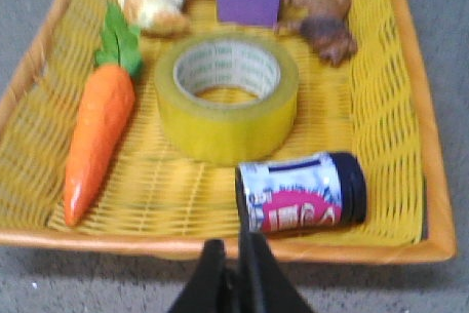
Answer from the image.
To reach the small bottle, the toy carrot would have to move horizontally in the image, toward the right.
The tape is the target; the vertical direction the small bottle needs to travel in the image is up.
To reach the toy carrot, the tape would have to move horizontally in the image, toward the left.
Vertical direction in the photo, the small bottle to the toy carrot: up.
